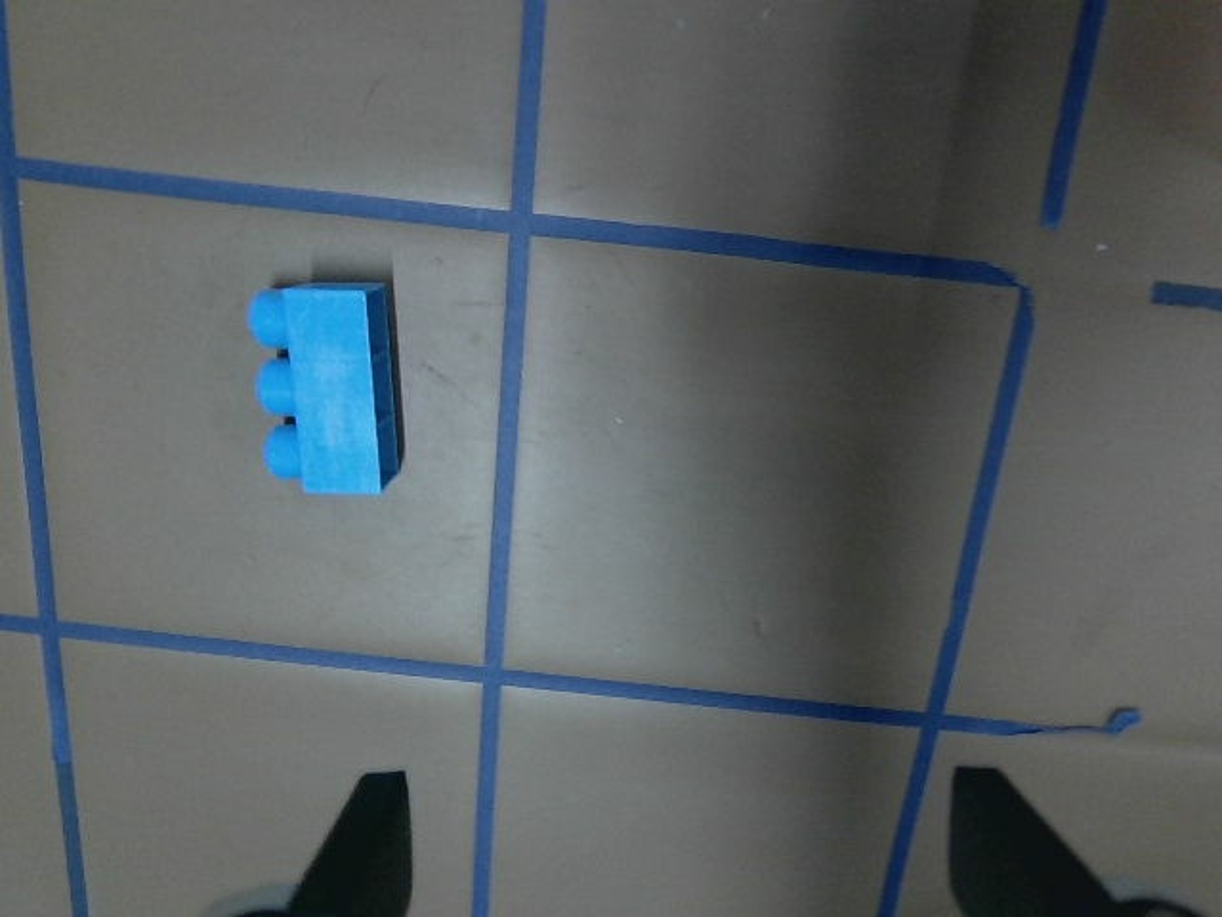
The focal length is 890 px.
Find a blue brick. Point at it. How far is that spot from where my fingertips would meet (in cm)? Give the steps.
Where the fingertips would meet: at (684, 779), depth ≈ 16.0 cm
Blue brick: at (333, 383), depth ≈ 40.2 cm
Forward = object depth - fingertip depth = 40.2 - 16.0 = 24.2 cm
Right of the fingertips ≈ -14.1 cm
Down from the fingertips ≈ -9.3 cm
Distance = √(forward² + right² + down²) = √(24.2² + (-14.1)² + (-9.3)²) = 29.5 cm
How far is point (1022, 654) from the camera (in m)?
0.47
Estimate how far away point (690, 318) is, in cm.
41.9
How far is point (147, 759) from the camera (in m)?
0.50
